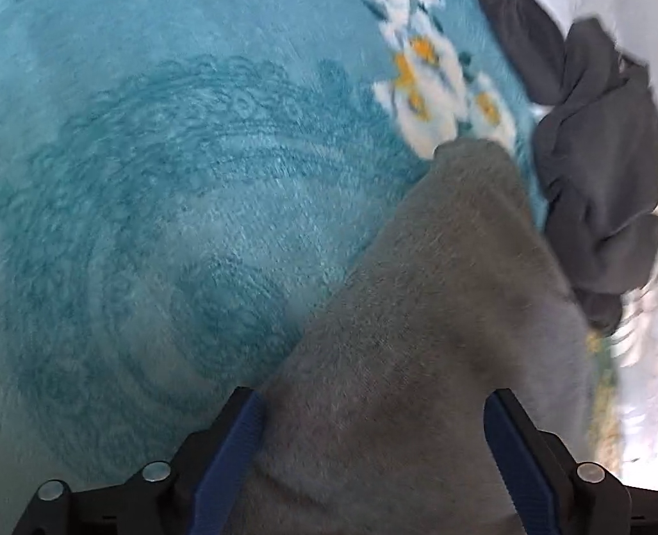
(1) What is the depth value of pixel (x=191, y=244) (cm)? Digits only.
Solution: 15.8
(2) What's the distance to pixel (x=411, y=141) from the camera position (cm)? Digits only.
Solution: 24.3
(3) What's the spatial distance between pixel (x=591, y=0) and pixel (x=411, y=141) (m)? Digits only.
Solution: 0.500
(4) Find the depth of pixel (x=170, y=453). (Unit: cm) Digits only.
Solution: 14.5
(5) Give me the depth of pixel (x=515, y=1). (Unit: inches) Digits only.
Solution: 12.8
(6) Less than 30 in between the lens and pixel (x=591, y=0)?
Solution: yep
